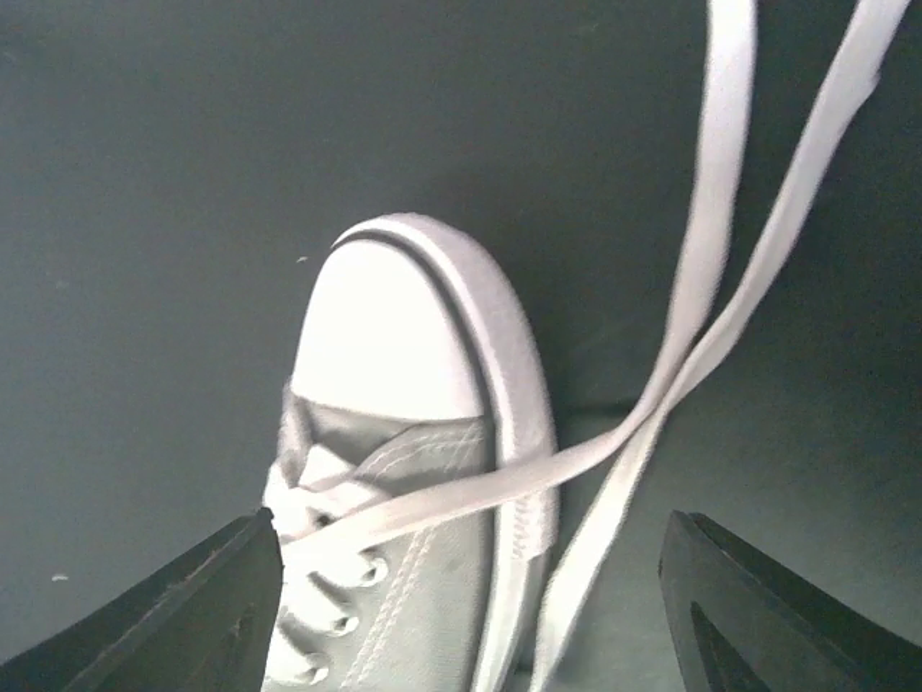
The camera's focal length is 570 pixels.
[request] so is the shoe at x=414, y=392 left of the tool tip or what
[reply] Yes
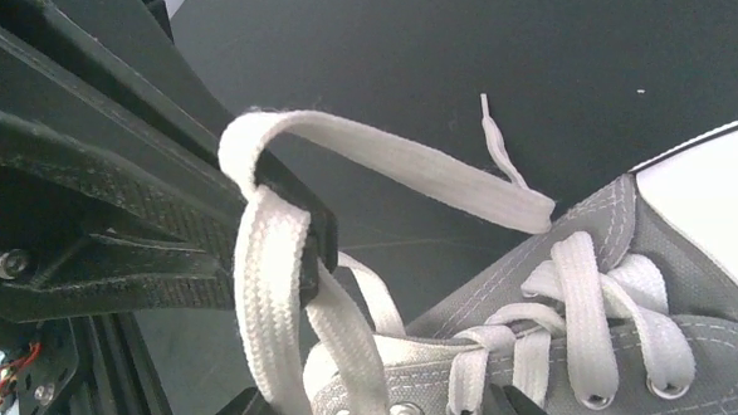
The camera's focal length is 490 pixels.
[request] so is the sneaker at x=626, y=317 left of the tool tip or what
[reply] No
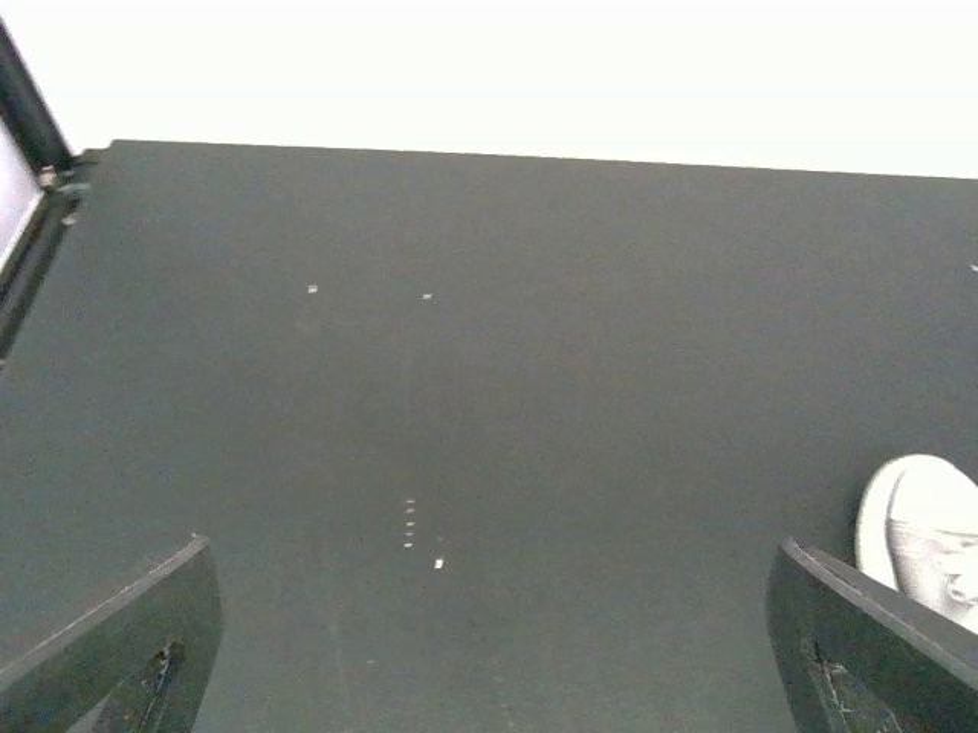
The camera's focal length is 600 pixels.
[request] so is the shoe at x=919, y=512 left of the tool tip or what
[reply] No
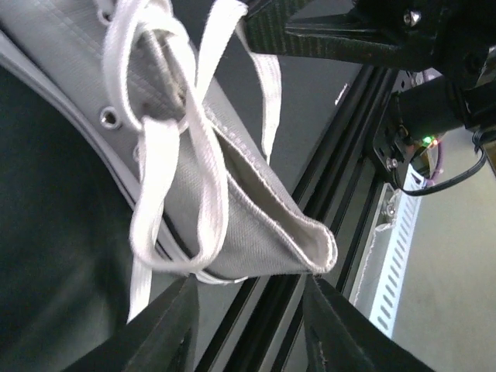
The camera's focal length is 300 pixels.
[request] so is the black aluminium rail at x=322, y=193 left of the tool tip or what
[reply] No
